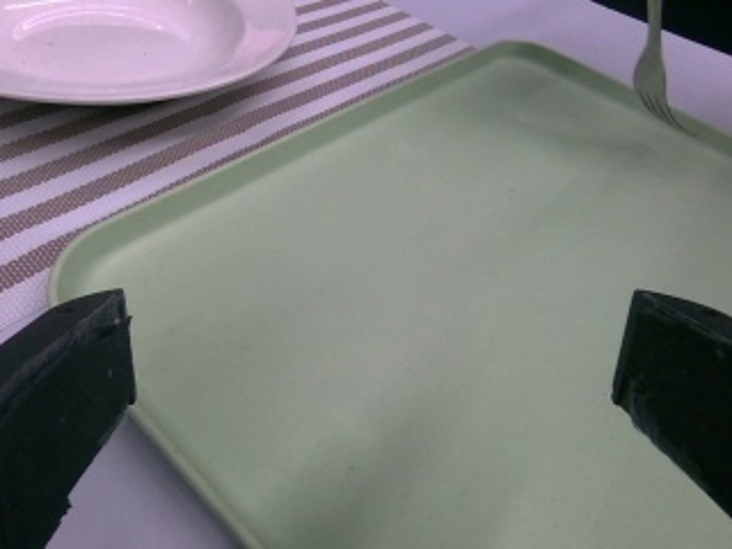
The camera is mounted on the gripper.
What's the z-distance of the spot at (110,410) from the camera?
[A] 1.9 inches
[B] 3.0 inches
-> [B] 3.0 inches
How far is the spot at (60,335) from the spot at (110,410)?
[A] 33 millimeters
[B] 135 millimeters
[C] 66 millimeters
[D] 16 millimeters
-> [D] 16 millimeters
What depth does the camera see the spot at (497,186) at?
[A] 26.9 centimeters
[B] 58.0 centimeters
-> [A] 26.9 centimeters
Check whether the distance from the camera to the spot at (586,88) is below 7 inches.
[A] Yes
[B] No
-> [B] No
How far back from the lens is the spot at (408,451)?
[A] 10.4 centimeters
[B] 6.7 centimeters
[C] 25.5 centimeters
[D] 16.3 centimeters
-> [D] 16.3 centimeters
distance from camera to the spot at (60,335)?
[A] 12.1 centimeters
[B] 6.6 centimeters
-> [B] 6.6 centimeters
